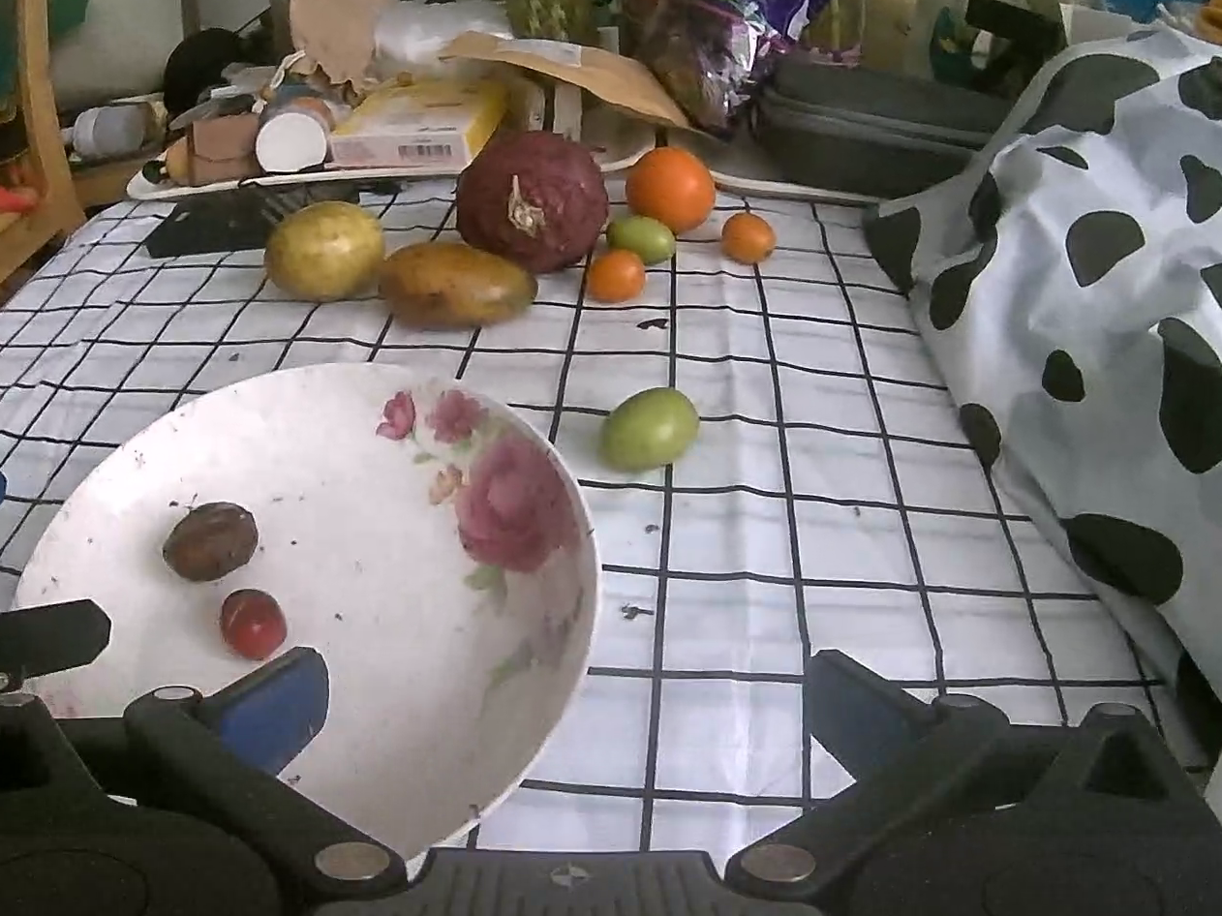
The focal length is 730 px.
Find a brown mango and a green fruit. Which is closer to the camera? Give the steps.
Brown mango: at (456, 283), depth ≈ 32.1 cm
Green fruit: at (650, 428), depth ≈ 26.4 cm
Comparison: 26.4 < 32.1
Answer: green fruit
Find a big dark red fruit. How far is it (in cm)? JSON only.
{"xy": [531, 200], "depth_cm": 33.1}
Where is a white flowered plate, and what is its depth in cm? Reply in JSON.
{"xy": [538, 658], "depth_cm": 20.4}
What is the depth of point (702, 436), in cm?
28.8
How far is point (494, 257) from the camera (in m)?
0.335
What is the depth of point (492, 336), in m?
0.338
